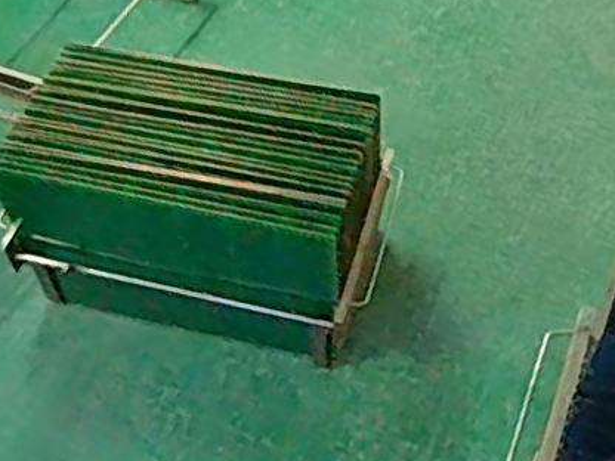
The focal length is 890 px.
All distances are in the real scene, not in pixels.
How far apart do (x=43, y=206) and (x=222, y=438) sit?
57.9 centimetres

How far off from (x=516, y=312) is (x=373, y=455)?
43.4 cm

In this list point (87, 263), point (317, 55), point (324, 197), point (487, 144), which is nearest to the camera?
point (324, 197)

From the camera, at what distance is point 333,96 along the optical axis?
161.3 cm

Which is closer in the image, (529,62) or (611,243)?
(611,243)

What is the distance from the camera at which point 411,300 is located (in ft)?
6.155

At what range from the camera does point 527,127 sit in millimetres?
2206

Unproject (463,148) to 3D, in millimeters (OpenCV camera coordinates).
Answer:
(375, -197, 2135)

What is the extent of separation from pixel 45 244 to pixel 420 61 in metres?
1.112

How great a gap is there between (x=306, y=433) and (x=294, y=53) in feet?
3.657

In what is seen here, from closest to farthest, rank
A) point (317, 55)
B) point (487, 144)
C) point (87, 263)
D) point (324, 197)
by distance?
point (324, 197)
point (87, 263)
point (487, 144)
point (317, 55)

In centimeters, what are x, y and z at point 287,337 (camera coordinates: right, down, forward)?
(-4.1, 21.7, 179.7)

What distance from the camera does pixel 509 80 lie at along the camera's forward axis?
7.611ft

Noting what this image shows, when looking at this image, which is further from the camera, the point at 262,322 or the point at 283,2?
the point at 283,2

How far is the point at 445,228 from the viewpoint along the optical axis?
1.982m

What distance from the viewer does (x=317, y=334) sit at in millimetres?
1776

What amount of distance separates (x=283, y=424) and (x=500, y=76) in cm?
114.4

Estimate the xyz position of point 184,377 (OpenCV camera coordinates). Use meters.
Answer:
(-0.252, 0.300, 1.804)

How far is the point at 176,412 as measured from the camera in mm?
1755

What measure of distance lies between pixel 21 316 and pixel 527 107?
132.4 centimetres

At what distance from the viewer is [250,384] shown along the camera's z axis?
1.768 meters

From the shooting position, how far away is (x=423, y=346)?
1806 millimetres
